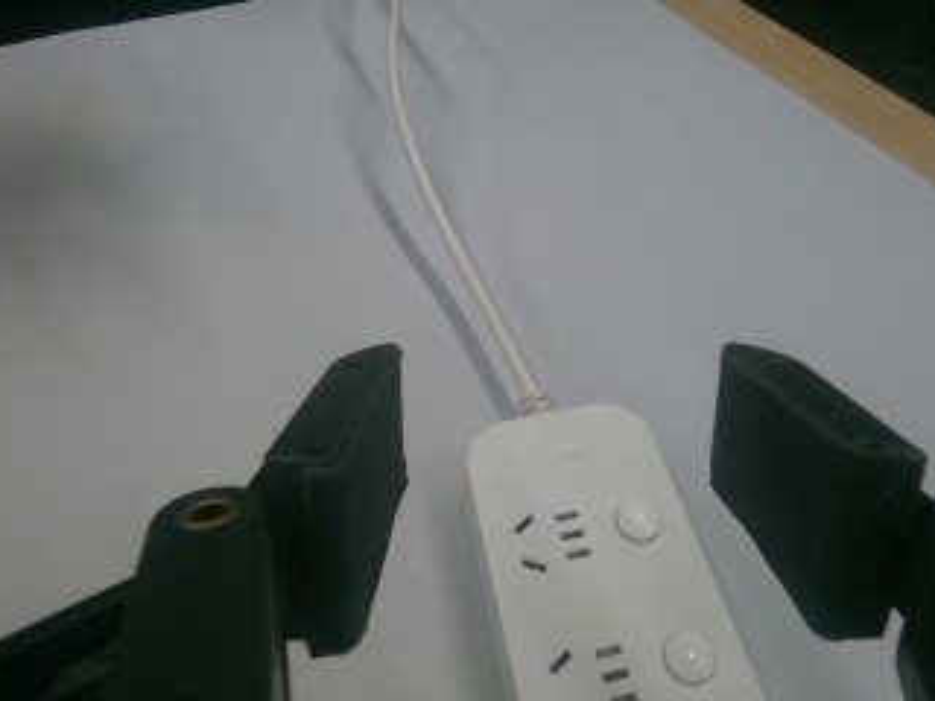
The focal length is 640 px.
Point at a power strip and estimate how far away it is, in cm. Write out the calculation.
Location: (594, 571)
Endpoints: (495, 591), (697, 546)
Size in pixels = sqrt((697 - 495)^2 + (591 - 546)^2) = 207 px
True size ≈ 6.4 cm
Distance from the camera = focal length * true size / size in pixels = 640 * 6.4 / 207 = 19.8 cm
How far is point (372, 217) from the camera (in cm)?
33.2
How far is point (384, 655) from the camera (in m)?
0.204
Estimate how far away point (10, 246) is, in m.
0.311
